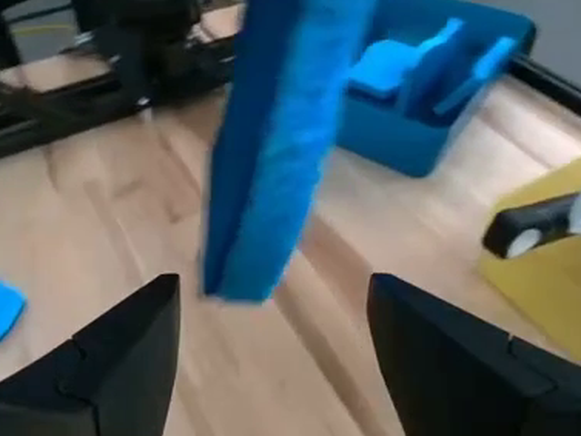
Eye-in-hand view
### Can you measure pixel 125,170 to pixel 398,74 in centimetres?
roughly 33.3 centimetres

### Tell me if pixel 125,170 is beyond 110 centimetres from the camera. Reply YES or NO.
NO

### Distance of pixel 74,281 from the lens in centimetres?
roughly 41.3 centimetres

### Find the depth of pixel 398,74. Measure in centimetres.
roughly 59.9 centimetres

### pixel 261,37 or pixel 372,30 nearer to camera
pixel 261,37

